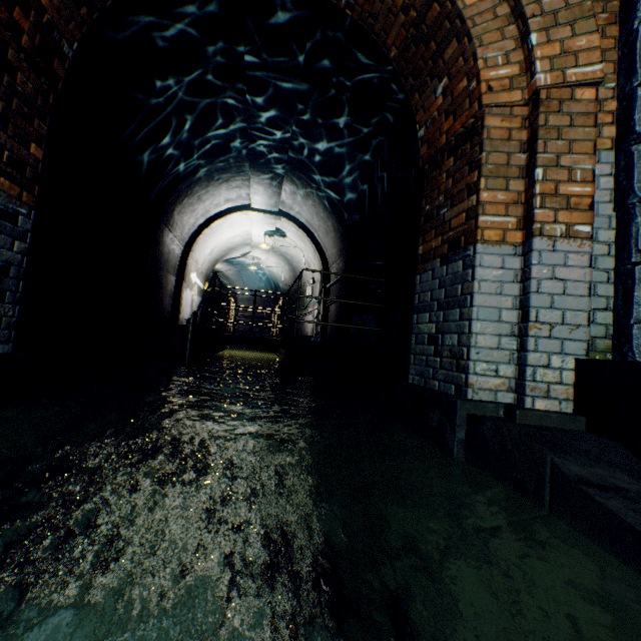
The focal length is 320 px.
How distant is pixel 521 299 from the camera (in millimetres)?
2166

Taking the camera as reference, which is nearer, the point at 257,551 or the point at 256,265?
the point at 257,551

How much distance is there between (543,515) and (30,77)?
13.5 ft

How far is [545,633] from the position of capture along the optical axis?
0.87 m

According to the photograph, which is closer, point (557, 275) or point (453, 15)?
point (557, 275)

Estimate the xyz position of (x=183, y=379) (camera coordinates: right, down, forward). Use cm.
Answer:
(-210, 90, 493)

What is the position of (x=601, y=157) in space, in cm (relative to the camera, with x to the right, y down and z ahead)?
(191, -111, 218)

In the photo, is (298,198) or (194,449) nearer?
(194,449)

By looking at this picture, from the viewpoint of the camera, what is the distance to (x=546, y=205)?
2092 mm

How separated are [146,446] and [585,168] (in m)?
3.56

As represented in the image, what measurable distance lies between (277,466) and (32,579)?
52.3 inches

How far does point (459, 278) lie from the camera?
2.42 meters

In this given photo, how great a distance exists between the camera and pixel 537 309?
6.72 feet

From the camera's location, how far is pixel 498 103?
2.29 meters

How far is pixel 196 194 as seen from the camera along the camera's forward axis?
7.84 meters

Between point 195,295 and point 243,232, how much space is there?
9.96 ft

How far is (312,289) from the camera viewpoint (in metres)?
12.9

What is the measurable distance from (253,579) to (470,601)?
0.72 metres

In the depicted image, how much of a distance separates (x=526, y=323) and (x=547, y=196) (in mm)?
838

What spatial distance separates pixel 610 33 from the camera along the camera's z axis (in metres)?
2.24

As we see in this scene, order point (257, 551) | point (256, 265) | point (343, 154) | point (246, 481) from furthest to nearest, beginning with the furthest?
point (256, 265)
point (343, 154)
point (246, 481)
point (257, 551)

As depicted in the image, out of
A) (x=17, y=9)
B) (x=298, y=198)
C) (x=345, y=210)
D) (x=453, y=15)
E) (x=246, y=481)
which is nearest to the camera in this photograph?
(x=246, y=481)

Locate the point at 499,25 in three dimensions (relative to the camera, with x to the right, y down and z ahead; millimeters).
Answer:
(1300, -2144, 2330)
